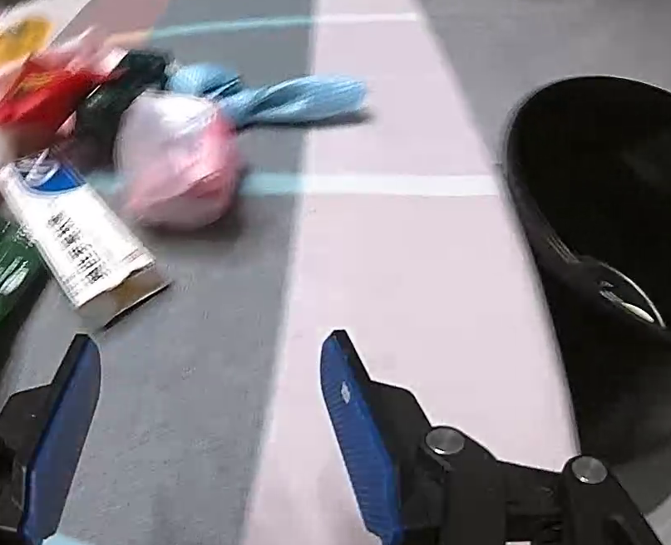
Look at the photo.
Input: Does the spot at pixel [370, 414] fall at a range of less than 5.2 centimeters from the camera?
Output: No
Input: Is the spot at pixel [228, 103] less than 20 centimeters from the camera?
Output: No
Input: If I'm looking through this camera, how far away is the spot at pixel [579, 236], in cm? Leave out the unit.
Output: 39.5
